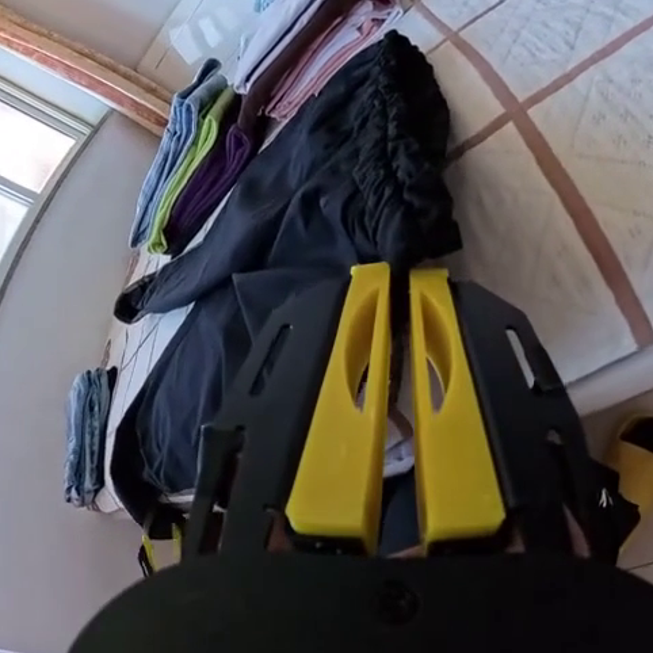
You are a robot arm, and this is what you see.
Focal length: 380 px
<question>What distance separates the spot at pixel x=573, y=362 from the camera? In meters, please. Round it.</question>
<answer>0.18 m</answer>
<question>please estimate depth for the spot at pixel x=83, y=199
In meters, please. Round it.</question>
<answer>1.55 m</answer>
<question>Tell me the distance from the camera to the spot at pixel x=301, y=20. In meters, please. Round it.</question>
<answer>0.44 m</answer>
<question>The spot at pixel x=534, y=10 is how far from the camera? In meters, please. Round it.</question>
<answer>0.22 m</answer>
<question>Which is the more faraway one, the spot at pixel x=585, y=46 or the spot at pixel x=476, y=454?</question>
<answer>the spot at pixel x=585, y=46</answer>
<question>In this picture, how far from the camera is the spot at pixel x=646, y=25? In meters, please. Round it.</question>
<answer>0.13 m</answer>
